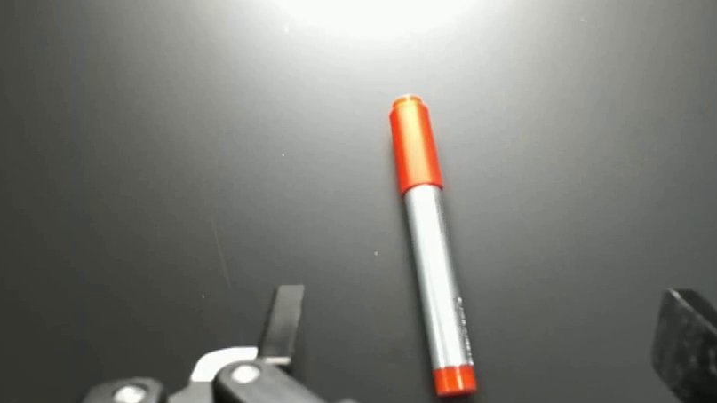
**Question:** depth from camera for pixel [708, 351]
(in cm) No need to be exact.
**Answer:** 14 cm

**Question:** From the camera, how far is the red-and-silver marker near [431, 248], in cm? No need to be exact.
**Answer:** 28 cm

